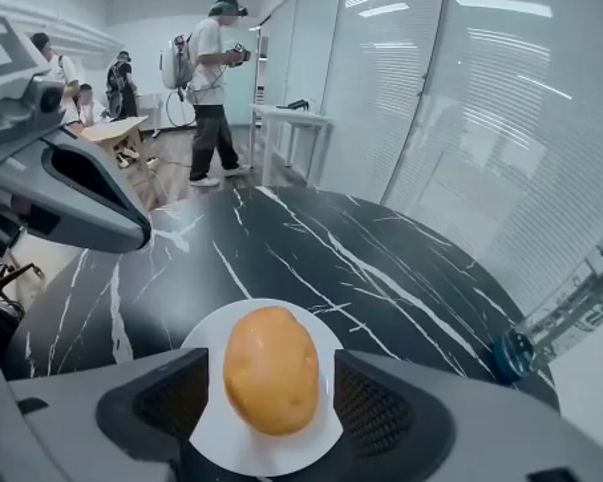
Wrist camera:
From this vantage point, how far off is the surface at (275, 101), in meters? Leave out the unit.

2.898

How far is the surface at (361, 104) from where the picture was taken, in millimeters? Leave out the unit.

1384

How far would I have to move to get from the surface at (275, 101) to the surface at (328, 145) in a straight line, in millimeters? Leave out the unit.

1794

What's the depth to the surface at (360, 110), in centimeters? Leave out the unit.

141.3

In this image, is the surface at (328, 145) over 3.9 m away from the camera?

no

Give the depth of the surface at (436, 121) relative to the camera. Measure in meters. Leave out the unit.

0.916

